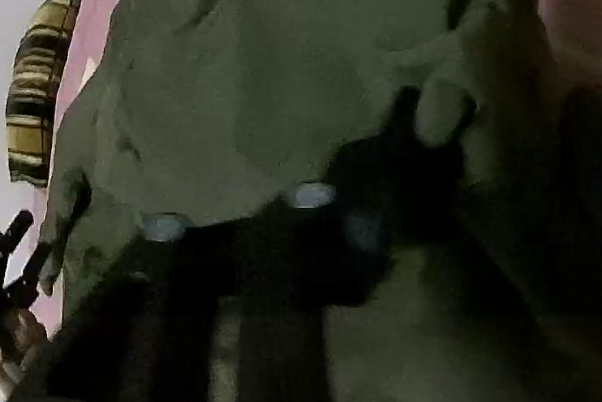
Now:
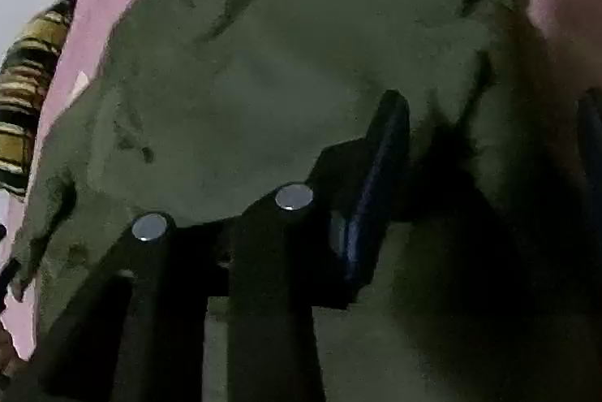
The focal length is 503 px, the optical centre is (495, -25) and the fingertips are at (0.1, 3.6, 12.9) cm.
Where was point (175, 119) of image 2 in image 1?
[166, 118]
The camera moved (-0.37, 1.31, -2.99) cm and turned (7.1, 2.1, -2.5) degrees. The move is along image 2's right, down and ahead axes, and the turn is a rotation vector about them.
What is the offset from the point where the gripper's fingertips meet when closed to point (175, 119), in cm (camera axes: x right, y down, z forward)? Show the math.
In image 1: (166, 118)
Lens distortion: large, but it mostly cancels out here
Without the rotation = (166, 118) rotated by (-7.1, -2.1, 2.5) degrees = (116, 177)
Shift in x = 116 - 175 = -59 px
Pixels from centre = 116 - 495 = -379 px
Depth = (focal length * move right - pixels from centre * move ahead) / shift = (503 * (-0.37) - (-379) * (-2.99)) / (-59) = (-186.11 - 1133.21) / (-59) = -1319.32 / (-59) = 22.4 cm
Right of the camera ≈ -17.4 cm
Down from the camera ≈ 7.8 cm
From the fingertips = (right, down, depth) - fingertips = (-17.4, 7.8, 22.4) - (0.1, 3.6, 12.9) = (-17.5, 4.2, 9.5) cm
Between the fingers? no
